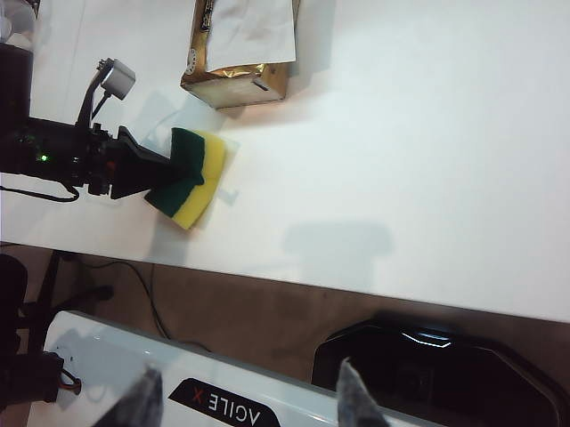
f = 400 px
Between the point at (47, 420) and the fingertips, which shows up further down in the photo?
The point at (47, 420)
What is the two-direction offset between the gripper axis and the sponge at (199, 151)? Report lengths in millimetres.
Left: 94 millimetres and down: 87 millimetres
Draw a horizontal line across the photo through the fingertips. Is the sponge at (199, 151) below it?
No
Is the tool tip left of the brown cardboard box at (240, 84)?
No
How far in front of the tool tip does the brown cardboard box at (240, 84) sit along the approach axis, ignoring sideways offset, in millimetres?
326 millimetres
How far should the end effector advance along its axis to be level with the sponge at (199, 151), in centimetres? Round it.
33 centimetres
